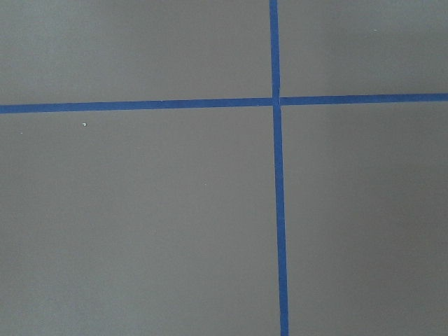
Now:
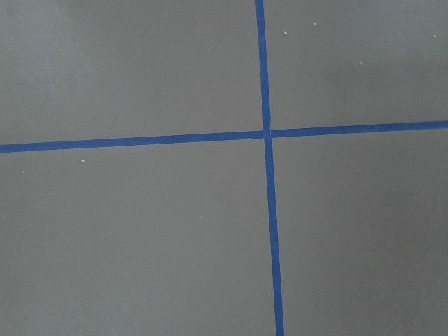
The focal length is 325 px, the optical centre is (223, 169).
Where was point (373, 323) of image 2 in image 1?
[378, 299]
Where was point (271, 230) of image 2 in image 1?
[277, 201]
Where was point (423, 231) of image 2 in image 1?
[433, 206]
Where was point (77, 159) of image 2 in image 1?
[78, 123]
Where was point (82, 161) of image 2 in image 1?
[84, 124]
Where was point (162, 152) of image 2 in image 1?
[166, 117]
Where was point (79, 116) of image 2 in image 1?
[80, 77]
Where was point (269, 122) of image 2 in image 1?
[278, 89]
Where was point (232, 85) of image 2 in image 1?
[240, 49]
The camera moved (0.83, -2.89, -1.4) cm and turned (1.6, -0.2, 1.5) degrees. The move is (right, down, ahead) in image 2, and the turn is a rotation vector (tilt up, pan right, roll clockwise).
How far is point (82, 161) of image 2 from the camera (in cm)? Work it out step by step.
Same point in image 1: (84, 124)
Lens distortion: small
Without the rotation = (84, 124) rotated by (-1.6, 0.2, -1.5) degrees = (85, 137)
Disparity in y = 137 - 161 = -24 px
Pixels from centre = 137 - 169 = -32 px
Depth = (focal length * move down - pixels from centre * move ahead) / disparity = (325 * (-2.89) - (-32) * (-1.4)) / (-24) = (-939.25 - 44.8) / (-24) = -984.05 / (-24) = 41.0 cm
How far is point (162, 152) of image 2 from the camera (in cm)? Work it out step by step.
Same point in image 1: (166, 117)
Lens distortion: small
Without the rotation = (166, 117) rotated by (-1.6, 0.2, -1.5) degrees = (166, 128)
Disparity in y = 128 - 152 = -24 px
Pixels from centre = 128 - 169 = -41 px
Depth = (focal length * move down - pixels from centre * move ahead) / disparity = (325 * (-2.89) - (-41) * (-1.4)) / (-24) = (-939.25 - 57.4) / (-24) = -996.65 / (-24) = 41.5 cm
